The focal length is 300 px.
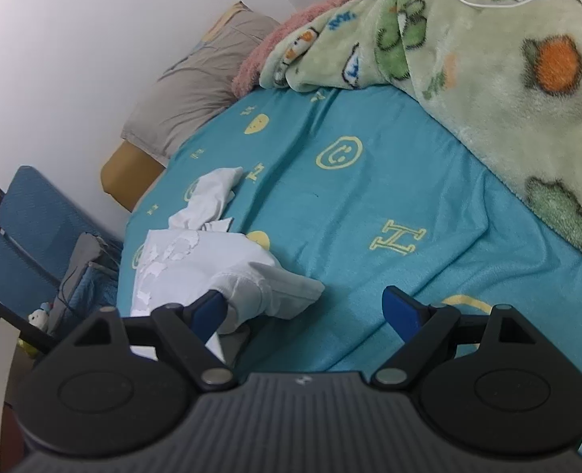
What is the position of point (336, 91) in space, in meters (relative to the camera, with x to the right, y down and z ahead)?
(0.084, -0.276, 0.517)

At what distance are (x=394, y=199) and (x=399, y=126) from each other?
0.412ft

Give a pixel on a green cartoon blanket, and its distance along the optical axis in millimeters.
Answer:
(500, 71), 181 millimeters

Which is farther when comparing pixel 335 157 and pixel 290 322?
pixel 335 157

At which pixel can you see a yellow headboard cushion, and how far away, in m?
(127,172), 0.982 m

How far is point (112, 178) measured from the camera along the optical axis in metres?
0.984

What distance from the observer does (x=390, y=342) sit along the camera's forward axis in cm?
19.9

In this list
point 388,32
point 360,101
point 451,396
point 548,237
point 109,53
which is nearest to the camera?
point 451,396

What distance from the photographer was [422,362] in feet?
0.203

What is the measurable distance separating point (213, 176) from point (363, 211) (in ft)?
0.966

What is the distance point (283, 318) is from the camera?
0.244 m

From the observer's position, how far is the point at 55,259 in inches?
42.42

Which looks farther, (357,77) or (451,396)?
(357,77)

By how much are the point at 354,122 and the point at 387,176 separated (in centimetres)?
15.6

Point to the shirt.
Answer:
[236, 267]

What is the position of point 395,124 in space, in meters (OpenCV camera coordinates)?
(0.141, -0.150, 0.366)

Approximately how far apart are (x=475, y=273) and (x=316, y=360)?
0.466ft

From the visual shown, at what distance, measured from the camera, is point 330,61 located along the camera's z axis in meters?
0.490

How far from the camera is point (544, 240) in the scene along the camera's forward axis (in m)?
0.175

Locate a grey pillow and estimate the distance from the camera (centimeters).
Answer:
(191, 87), 87.3 centimeters

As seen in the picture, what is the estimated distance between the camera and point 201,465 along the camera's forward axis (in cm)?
3.5
